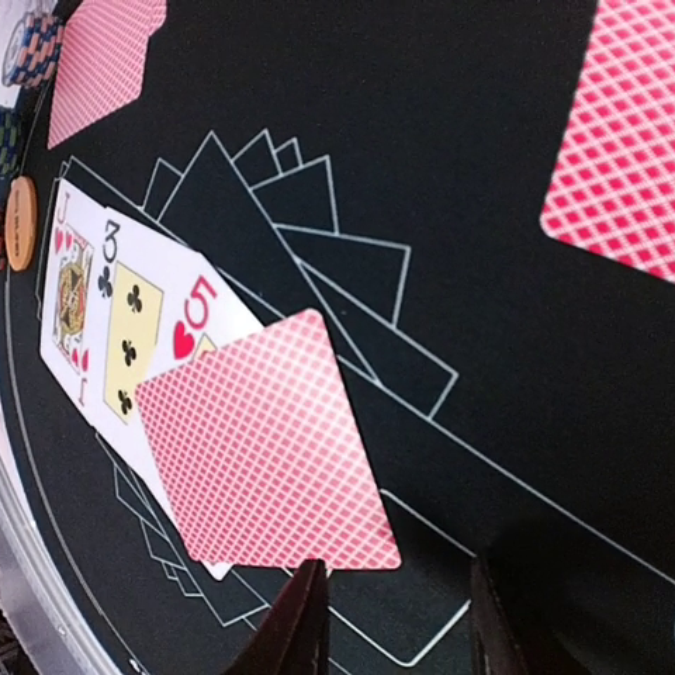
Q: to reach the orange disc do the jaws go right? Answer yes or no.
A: No
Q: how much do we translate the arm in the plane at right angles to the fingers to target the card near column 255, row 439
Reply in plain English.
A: Move 3.7 centimetres left and 1.0 centimetres up.
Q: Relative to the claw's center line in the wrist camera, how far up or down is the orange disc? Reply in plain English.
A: Just 5.2 centimetres up.
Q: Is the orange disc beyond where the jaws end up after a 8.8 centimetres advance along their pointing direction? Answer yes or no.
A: Yes
